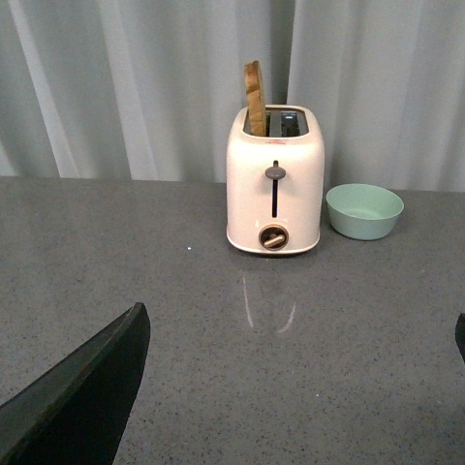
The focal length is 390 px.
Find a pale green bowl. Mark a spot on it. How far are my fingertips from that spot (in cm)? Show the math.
Where the fingertips would meet: pixel (299, 319), depth ≈ 10.2 cm
Pale green bowl: pixel (358, 222), depth ≈ 56.7 cm
Forward = object depth - fingertip depth = 56.7 - 10.2 = 46.5 cm
Right of the fingertips ≈ 12.9 cm
Down from the fingertips ≈ -4.4 cm
Straight-line distance = √(forward² + right² + down²) = √(46.5² + 12.9² + (-4.4)²) = 48.5 cm
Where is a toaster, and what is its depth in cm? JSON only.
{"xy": [275, 171], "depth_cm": 45.4}
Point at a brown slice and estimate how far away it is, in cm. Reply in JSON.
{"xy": [256, 94], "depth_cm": 49.9}
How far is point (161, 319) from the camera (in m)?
0.45
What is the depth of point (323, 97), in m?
0.66
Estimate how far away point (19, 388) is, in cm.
36.2
